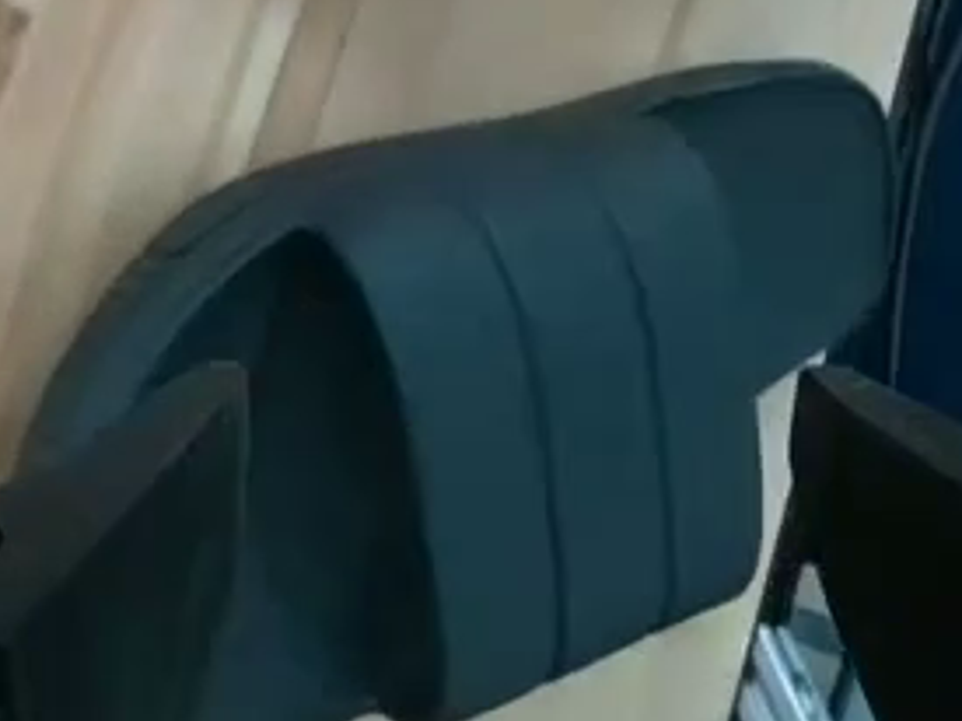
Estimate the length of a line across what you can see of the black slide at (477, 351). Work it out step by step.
Real span ≈ 9.4 cm
Edge pixels: (393, 141), (598, 654)
Span in the image = √((598 - 393)² + (654 - 141)²) = 552 px
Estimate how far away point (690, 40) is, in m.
0.29
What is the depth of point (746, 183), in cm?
26.7
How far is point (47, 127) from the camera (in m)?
0.17
